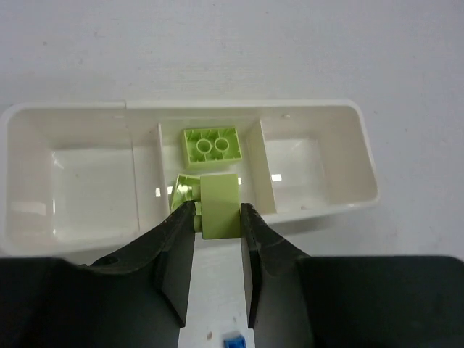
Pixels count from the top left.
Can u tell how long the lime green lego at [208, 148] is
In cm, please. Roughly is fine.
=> I'd put the lime green lego at [208, 148] at 5 centimetres.
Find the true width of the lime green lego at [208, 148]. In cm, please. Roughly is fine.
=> About 3 centimetres across.
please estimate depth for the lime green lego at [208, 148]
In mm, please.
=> It's 248 millimetres away.
